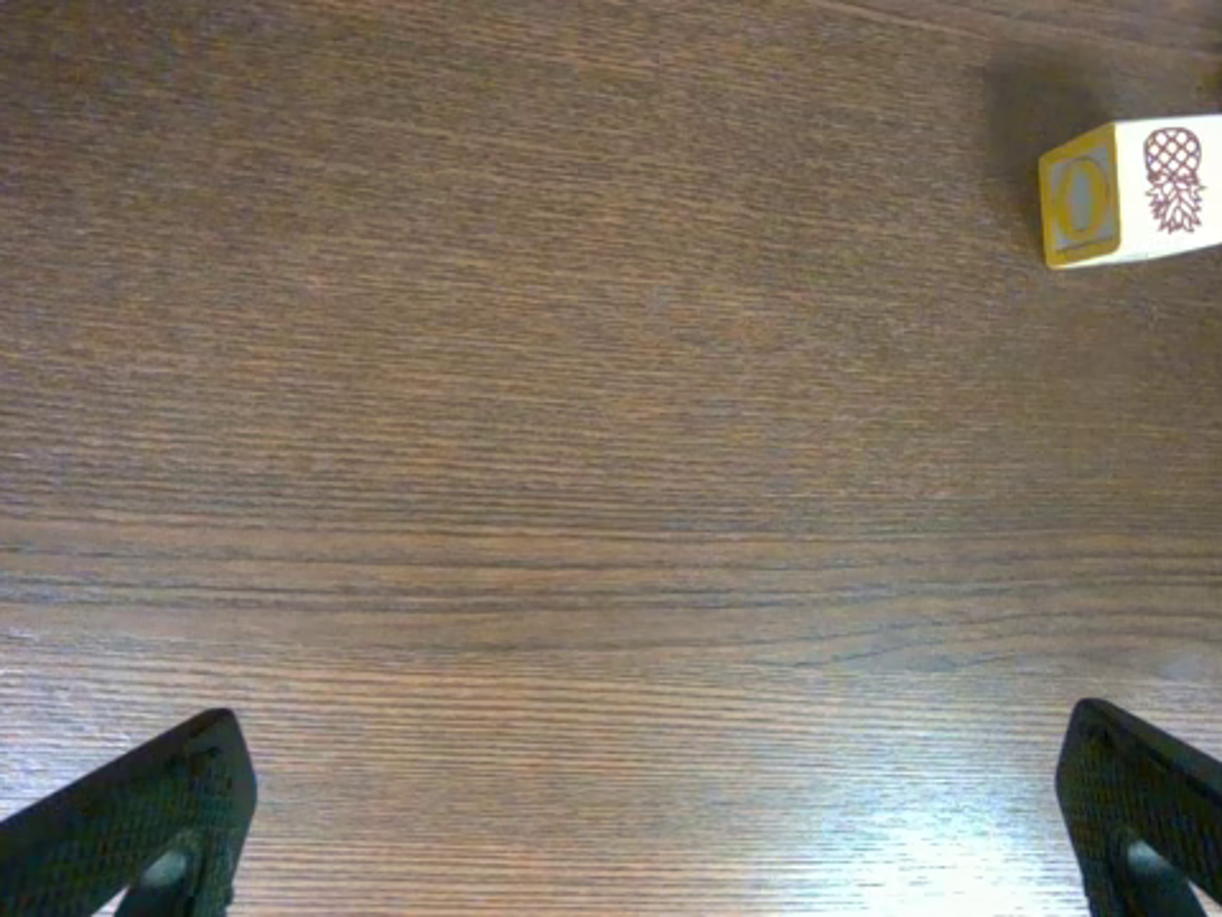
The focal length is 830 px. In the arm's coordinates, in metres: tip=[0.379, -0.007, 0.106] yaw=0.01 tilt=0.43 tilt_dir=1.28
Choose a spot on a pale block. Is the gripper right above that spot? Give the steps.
Pale block: at (1136, 189)
Spot straight below the gripper: (595, 570)
Gap right in the picture: about 0.122 m
Gap up in the picture: about 0.093 m
Picture right, in the arm's axes = (cos(yaw), sin(yaw)) = (cos(0.01), sin(0.01)) = (1.000, 0.010)
Picture up, in the arm's axes = (-sin(yaw), cos(yaw)) = (-0.010, 1.000)
Move = gap right * picture right + gap up * picture up = 0.122 * (1.000, 0.010) + 0.093 * (-0.010, 1.000) = (0.121, 0.094) m
New position = tip + move = (0.379, -0.007) + (0.121, 0.094) = (0.500, 0.087) m
Length of the move = sqrt(0.121^2 + 0.094^2) = 0.153 m
Lined up (within 0.02 m)? 0.153 >= 0.02, so no
